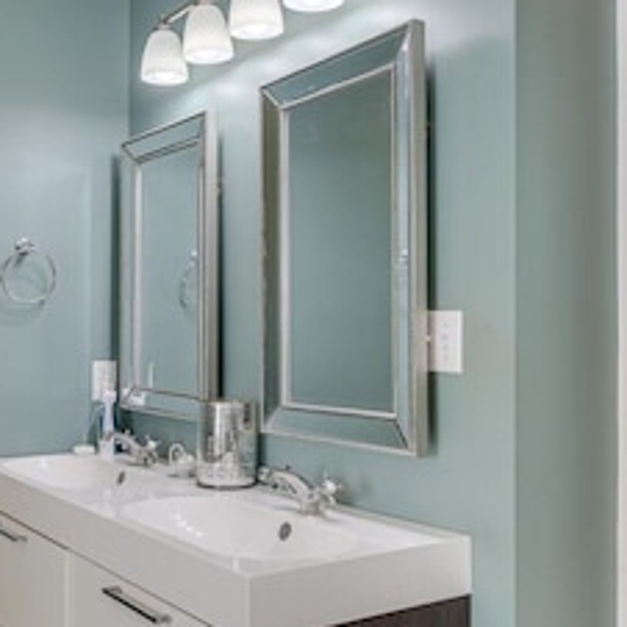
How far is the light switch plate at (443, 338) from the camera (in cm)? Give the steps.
Edges: (445, 309), (445, 374)
Physical size ≈ 12.2 cm
Size in pixels = 374 − 309 = 65 px
Focal length ≈ 890 px
Distance = focal length × physical size / size in pixels = 890 × 12.2 / 65 = 167.0 cm
